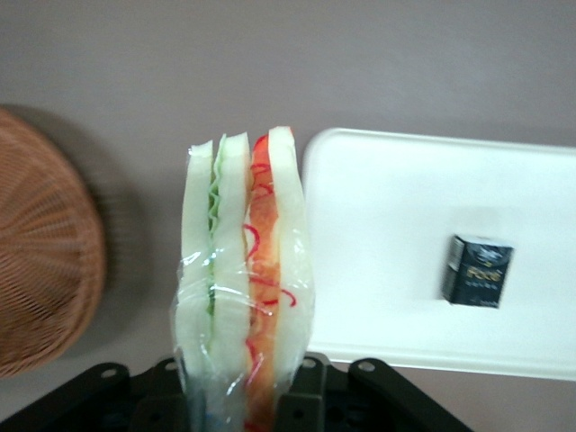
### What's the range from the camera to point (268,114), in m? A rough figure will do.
The depth is 0.36 metres.

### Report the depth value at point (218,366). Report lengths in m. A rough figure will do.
The depth is 0.10 metres.

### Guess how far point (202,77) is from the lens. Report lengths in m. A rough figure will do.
Somewhere near 0.35 metres.

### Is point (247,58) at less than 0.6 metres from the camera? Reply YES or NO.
YES

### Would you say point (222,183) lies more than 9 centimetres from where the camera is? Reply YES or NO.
YES

